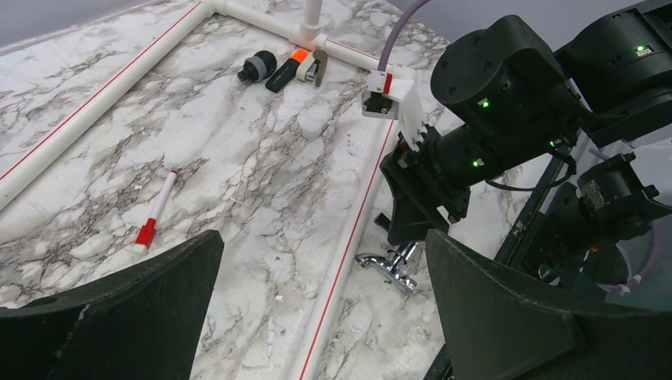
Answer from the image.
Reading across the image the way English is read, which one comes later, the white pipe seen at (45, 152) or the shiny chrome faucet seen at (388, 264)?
the shiny chrome faucet
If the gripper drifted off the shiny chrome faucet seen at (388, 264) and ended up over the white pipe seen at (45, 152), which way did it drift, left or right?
left
